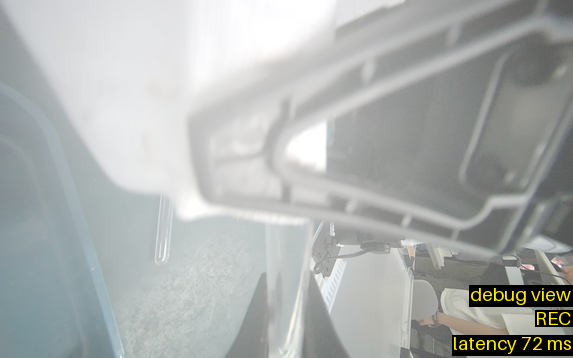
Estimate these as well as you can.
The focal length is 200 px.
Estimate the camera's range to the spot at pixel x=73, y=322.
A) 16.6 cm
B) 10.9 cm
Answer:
A
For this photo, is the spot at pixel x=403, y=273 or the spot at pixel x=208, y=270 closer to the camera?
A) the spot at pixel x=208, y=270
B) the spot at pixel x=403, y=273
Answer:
A
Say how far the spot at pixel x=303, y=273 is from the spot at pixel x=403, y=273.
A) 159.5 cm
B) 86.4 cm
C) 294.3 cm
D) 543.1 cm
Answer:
B
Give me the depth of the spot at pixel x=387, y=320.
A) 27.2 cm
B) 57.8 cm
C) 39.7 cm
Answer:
B
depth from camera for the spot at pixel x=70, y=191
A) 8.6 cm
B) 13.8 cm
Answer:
B
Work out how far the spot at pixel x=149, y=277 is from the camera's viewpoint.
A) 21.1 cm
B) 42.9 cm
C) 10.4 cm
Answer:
A
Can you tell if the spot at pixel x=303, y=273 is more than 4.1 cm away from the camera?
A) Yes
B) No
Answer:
A
